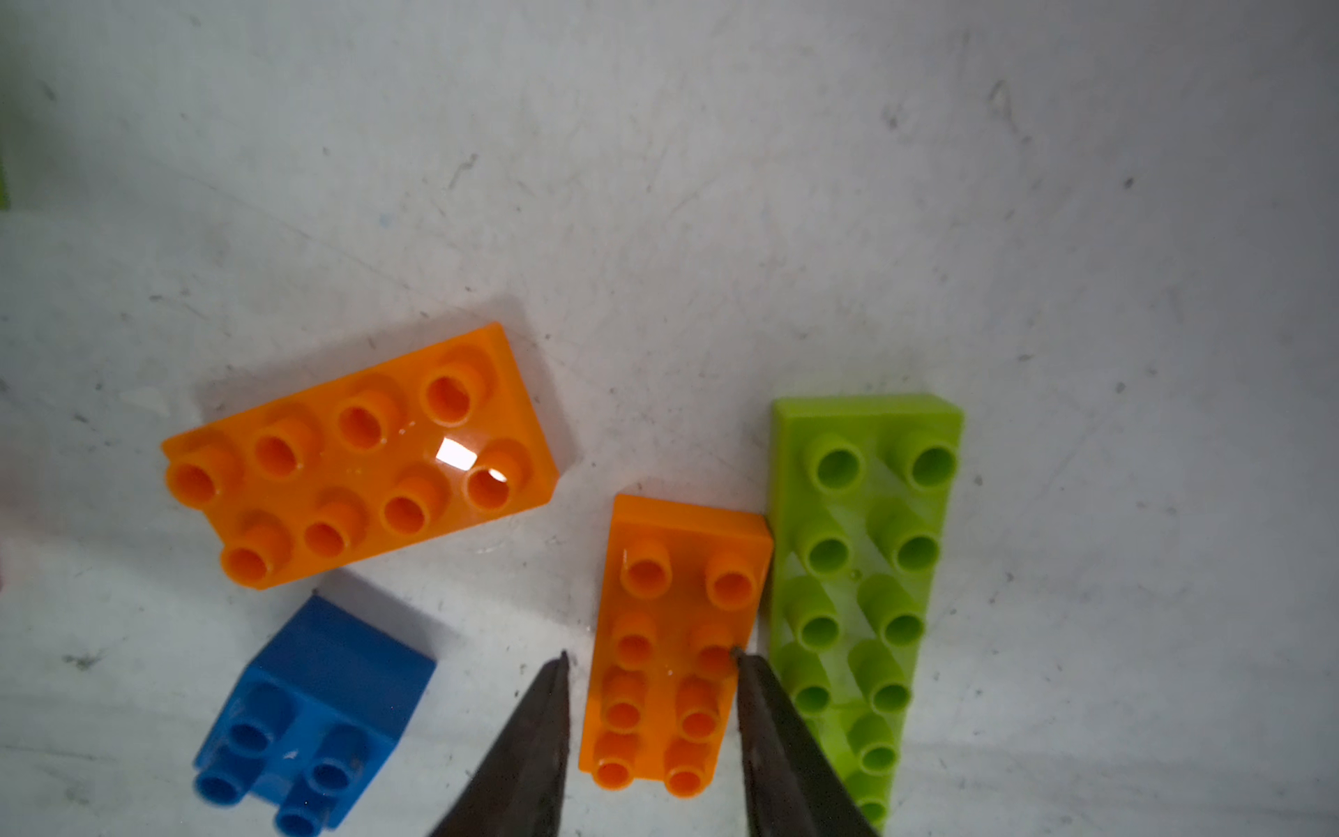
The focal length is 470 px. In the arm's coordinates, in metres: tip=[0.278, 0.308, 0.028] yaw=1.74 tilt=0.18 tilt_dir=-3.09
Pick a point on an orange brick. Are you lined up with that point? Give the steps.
Orange brick: at (674, 716)
Spot straight below the gripper: (660, 674)
Error right in the image: about 0.003 m
Error up in the image: about -0.010 m
Image right, in the arm's axes = (cos(yaw), sin(yaw)) = (cos(1.74), sin(1.74)) = (-0.168, 0.986)
Image up, in the arm's axes = (-sin(yaw), cos(yaw)) = (-0.986, -0.168)
Move = error right * image right + error up * image up = 0.003 * (-0.168, 0.986) + (-0.010) * (-0.986, -0.168) = (0.009, 0.005) m
Goal = tip + move = (0.278, 0.308) + (0.009, 0.005) = (0.287, 0.313) m
Distance to move = sqrt(0.009^2 + 0.005^2) = 0.010 m
Lined up (within 0.02 m)? 0.010 < 0.02, so yes
